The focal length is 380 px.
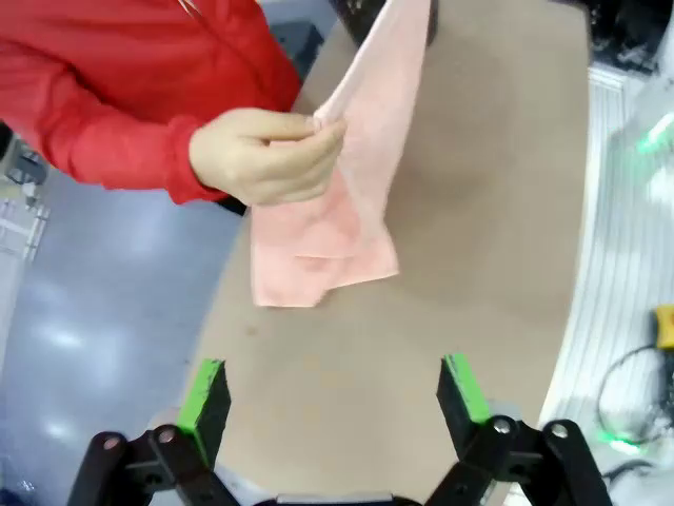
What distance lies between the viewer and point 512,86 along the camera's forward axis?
643 mm

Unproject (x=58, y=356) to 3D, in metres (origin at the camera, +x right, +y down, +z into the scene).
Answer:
(-1.868, 0.656, 2.037)

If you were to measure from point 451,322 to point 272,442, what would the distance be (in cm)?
35.8

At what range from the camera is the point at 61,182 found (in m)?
2.529

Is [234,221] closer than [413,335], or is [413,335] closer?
[413,335]

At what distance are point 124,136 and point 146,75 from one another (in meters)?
0.171

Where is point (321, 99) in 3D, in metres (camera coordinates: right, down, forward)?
(-0.030, -0.334, 0.755)

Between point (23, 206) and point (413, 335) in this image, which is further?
point (23, 206)

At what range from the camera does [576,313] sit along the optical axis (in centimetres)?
62.5

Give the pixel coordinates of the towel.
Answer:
(348, 201)

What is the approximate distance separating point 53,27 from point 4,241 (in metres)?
3.294

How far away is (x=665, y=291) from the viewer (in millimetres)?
572

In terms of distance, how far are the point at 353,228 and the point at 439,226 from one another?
14.6 centimetres

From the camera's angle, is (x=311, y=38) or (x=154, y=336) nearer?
(x=311, y=38)

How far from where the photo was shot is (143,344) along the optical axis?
5.988ft

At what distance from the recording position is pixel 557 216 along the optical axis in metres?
0.555

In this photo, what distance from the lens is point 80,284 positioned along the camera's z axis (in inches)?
83.56

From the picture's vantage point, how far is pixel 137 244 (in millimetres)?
2031
